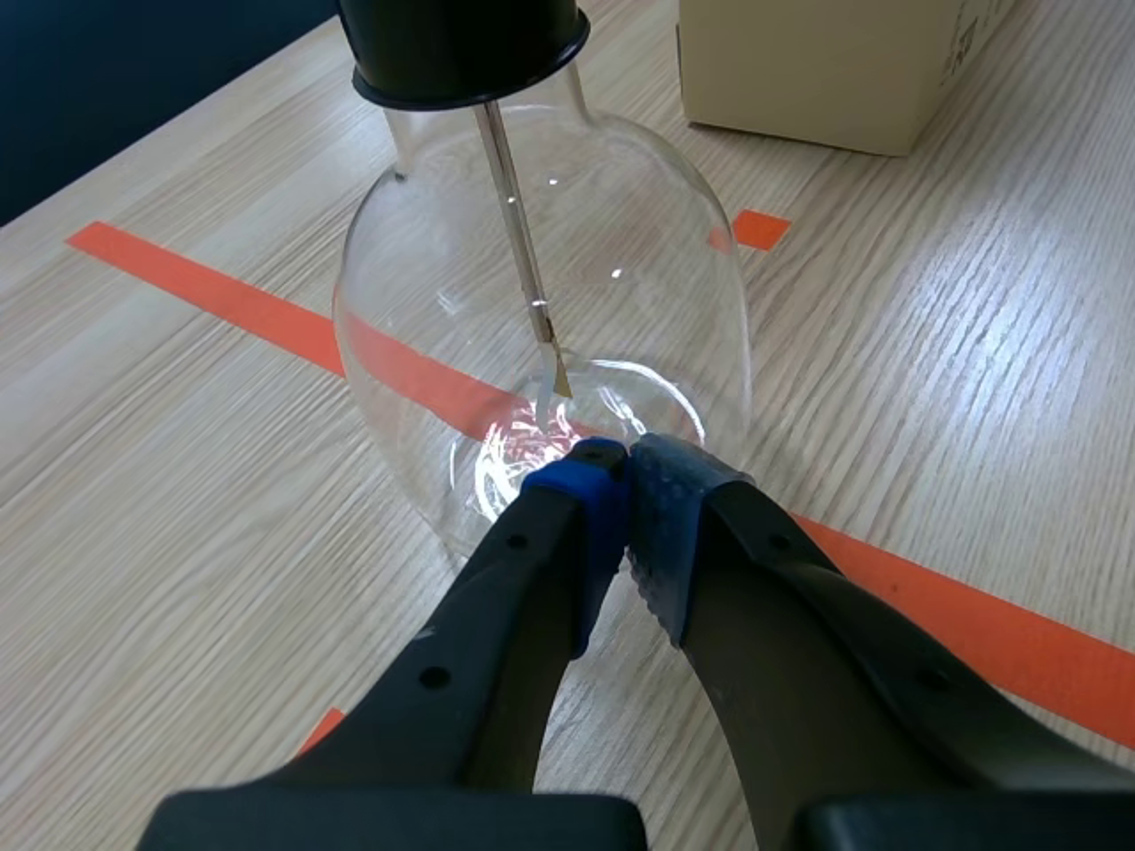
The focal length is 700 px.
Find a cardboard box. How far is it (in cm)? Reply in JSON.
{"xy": [853, 75], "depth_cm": 25.0}
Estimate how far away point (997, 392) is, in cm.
18.8
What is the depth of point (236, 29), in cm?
48.6
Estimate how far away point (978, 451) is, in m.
0.178
